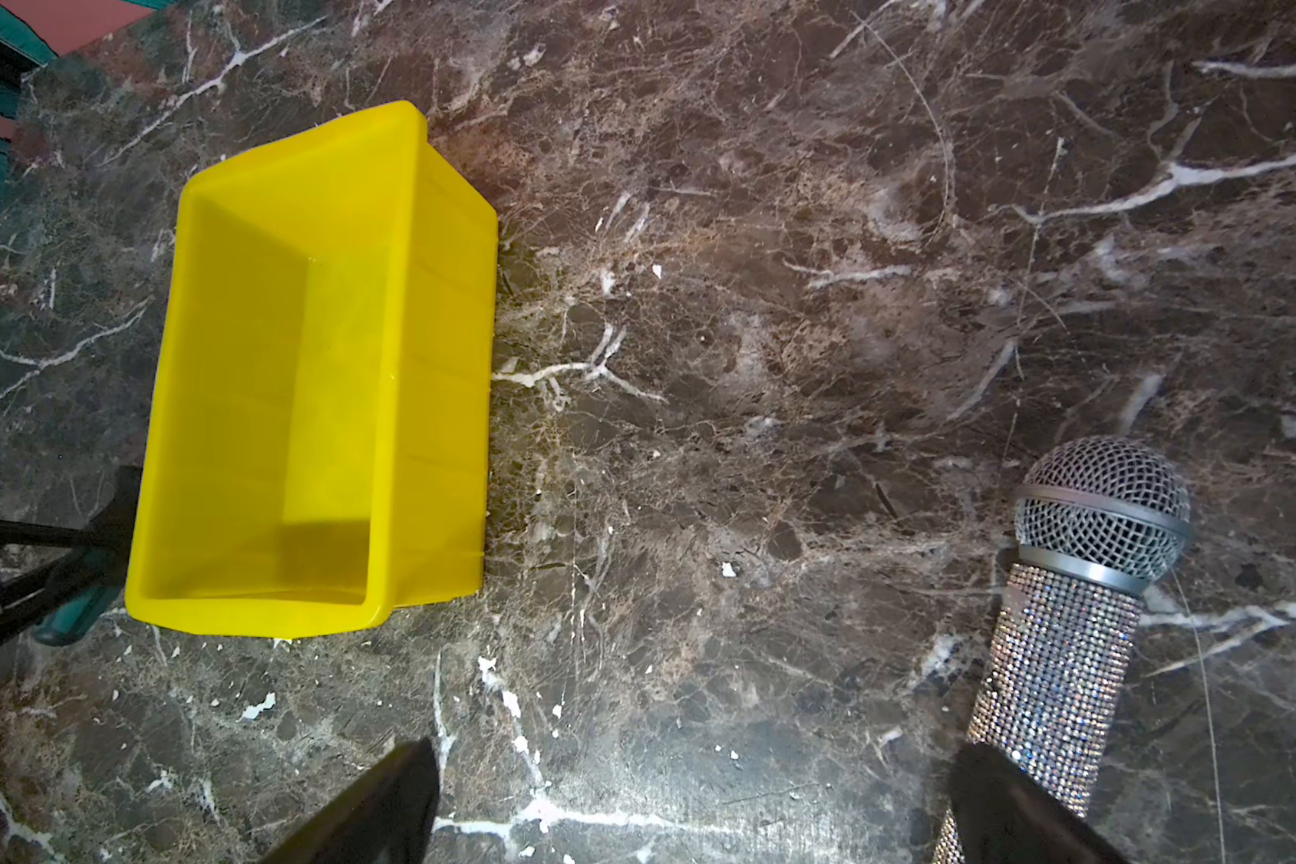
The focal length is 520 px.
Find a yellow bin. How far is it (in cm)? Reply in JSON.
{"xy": [314, 468], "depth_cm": 32.6}
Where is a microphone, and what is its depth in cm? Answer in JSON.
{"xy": [1103, 509], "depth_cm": 16.4}
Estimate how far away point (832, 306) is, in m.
0.249
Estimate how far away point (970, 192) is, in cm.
23.4
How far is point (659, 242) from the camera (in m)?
0.283
